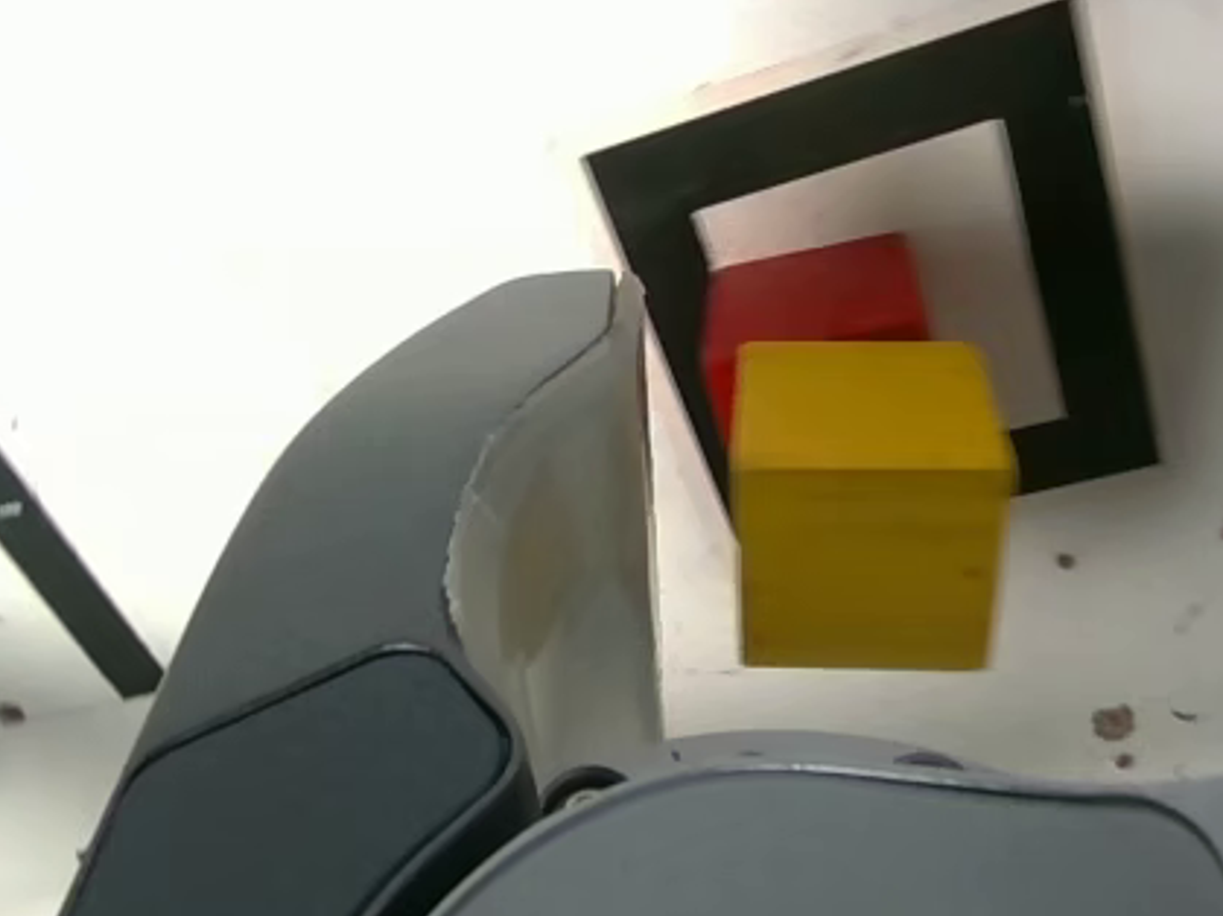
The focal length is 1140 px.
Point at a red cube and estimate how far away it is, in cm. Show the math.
Position in the image: (853, 287)
Opposite edges: (702, 360), (921, 298)
Size in the image = sqrt((921 - 702)^2 + (360 - 298)^2) = 228 px
Actual size ≈ 4.1 cm
Distance = focal length * actual size / size in the image = 1140 * 4.1 / 228 = 20.5 cm
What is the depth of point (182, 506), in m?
0.289
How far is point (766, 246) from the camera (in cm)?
23.6
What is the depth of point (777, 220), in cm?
23.3
